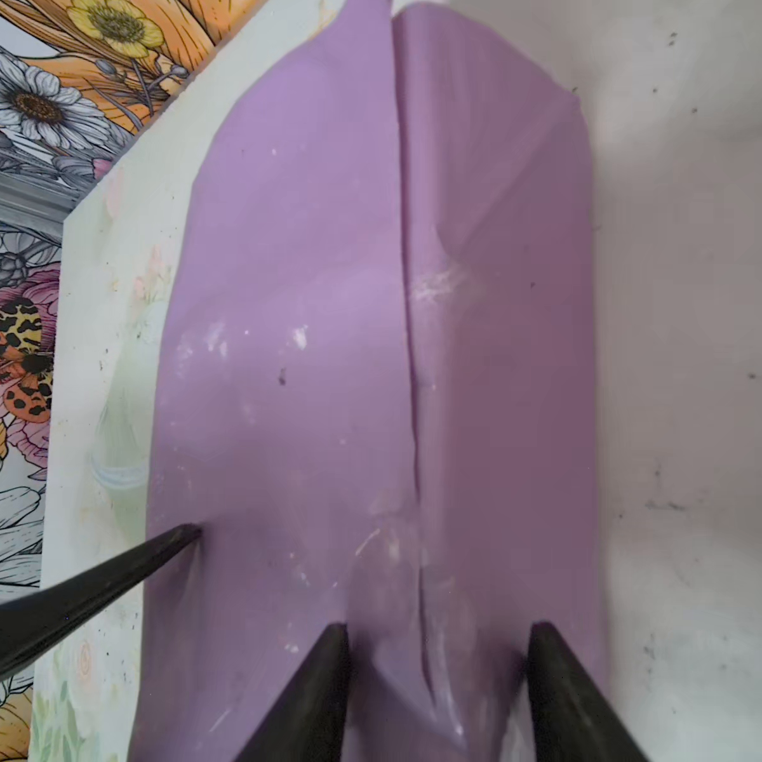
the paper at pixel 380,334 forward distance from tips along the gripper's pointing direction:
0.03 m
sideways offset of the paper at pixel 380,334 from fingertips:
0.01 m to the left
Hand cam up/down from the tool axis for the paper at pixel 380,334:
up
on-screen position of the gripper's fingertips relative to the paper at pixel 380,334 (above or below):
below
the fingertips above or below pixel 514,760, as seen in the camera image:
above
